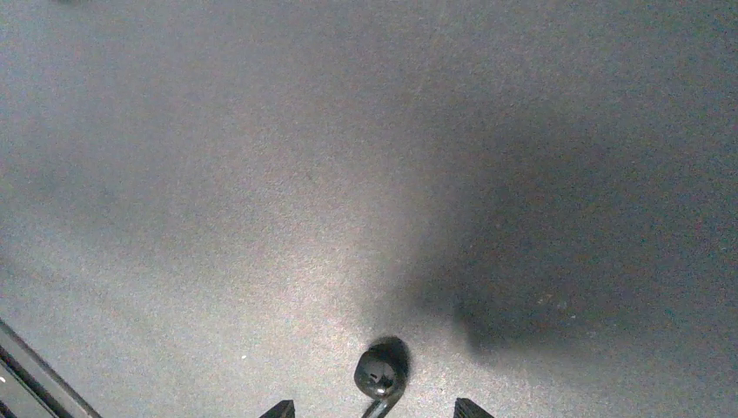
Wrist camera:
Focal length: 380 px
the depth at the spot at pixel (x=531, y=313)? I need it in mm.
Depth: 119 mm.
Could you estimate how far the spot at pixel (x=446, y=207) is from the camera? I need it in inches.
Maybe 4.9 in.
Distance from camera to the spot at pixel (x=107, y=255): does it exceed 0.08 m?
yes
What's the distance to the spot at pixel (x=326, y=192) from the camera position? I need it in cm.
13.7 cm or so.
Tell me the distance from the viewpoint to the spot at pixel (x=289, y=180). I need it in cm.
It's 14.1 cm away.
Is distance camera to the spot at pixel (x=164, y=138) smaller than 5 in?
no
